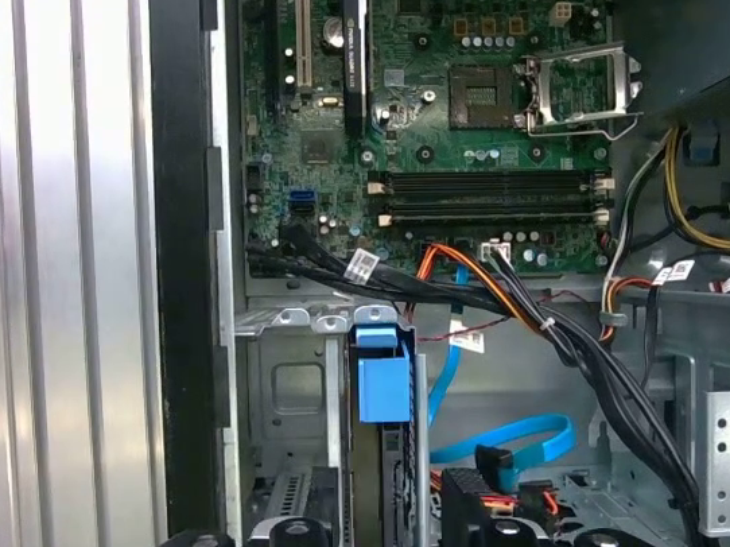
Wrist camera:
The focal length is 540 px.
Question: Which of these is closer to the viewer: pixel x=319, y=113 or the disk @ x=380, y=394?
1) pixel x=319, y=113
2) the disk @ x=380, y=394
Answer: 2) the disk @ x=380, y=394

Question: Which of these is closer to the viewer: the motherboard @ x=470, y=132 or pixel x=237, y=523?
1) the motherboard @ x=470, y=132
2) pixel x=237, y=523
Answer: 2) pixel x=237, y=523

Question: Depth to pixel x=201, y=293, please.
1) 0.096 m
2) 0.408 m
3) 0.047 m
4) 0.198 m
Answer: 4) 0.198 m

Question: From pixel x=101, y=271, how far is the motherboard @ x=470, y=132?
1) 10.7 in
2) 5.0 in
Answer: 1) 10.7 in

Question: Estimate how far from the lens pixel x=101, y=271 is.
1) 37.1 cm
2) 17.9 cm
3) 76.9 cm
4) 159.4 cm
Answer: 1) 37.1 cm

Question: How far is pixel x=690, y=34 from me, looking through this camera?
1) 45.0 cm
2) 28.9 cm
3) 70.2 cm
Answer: 2) 28.9 cm

